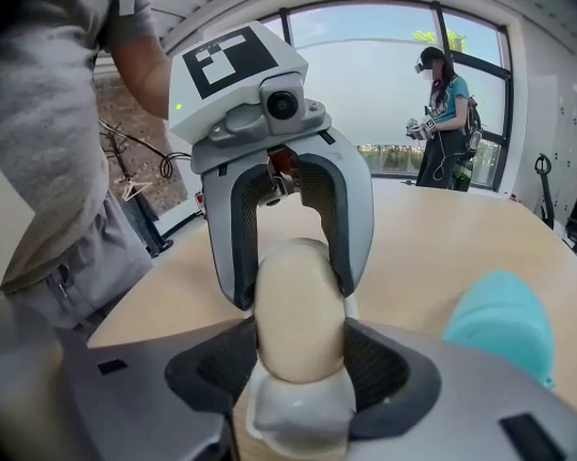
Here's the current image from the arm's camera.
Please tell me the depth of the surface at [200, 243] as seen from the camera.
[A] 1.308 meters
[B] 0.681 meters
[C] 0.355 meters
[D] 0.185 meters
[C]
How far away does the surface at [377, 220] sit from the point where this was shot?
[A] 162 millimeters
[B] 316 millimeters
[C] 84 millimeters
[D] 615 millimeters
[B]
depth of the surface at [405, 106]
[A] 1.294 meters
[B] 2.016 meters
[A]
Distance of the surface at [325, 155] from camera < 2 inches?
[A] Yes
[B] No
[B]
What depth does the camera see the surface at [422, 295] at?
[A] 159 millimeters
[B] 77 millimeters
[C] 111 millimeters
[A]
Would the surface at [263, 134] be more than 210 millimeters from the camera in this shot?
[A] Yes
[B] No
[B]
